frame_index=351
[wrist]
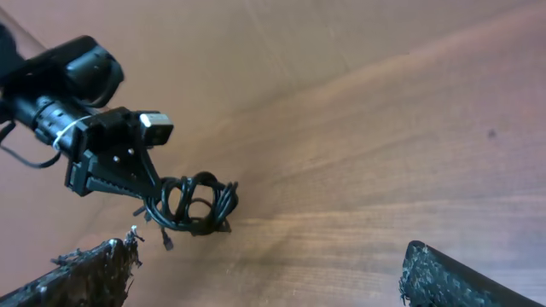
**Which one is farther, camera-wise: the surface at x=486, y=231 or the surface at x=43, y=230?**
The surface at x=43, y=230

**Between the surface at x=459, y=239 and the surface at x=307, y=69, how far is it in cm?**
49.3 centimetres

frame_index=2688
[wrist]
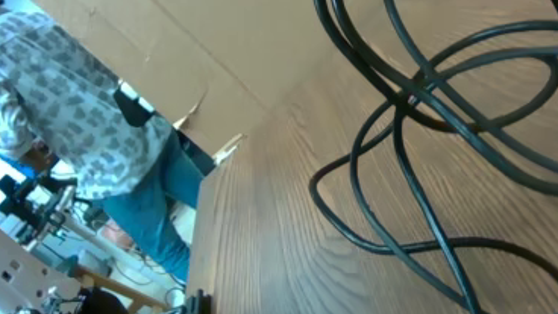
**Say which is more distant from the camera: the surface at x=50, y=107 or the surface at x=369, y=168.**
The surface at x=50, y=107

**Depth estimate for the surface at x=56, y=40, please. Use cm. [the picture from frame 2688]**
165.1 centimetres

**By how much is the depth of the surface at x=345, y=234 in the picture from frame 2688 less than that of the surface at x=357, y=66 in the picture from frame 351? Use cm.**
14.7 centimetres

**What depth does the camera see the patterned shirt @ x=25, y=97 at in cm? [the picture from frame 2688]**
154.7 centimetres

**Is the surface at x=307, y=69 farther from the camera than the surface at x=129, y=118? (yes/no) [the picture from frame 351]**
Yes

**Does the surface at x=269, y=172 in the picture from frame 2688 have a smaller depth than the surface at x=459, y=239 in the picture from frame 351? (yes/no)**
No

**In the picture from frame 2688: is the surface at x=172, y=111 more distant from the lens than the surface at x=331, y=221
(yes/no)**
Yes

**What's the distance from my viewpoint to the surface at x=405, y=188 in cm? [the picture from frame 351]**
36.7 centimetres

